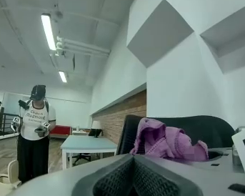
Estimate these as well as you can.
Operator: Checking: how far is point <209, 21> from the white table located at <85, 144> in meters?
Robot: Approximately 1.85 m.
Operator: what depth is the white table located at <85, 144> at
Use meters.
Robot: Approximately 1.53 m.
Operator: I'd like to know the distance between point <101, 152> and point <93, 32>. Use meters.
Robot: Approximately 2.69 m.
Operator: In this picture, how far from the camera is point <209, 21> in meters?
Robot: Approximately 0.33 m.
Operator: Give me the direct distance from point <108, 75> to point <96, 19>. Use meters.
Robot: Approximately 1.21 m.
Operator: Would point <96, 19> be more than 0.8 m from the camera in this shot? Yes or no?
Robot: Yes.
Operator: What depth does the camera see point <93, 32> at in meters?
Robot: Approximately 2.50 m.
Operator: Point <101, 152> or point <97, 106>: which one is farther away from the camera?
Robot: Point <97, 106>.
